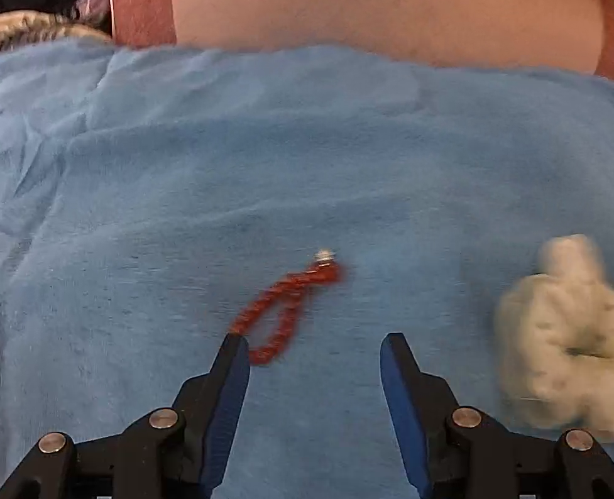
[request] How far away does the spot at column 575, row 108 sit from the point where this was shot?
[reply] I'd estimate 38.0 centimetres.
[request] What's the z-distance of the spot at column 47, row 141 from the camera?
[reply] Close to 25.4 centimetres.
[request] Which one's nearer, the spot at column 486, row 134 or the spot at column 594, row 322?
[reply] The spot at column 594, row 322.
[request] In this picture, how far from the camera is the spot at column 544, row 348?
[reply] 17.1 centimetres from the camera.
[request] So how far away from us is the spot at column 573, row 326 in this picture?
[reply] Somewhere near 17.1 centimetres.
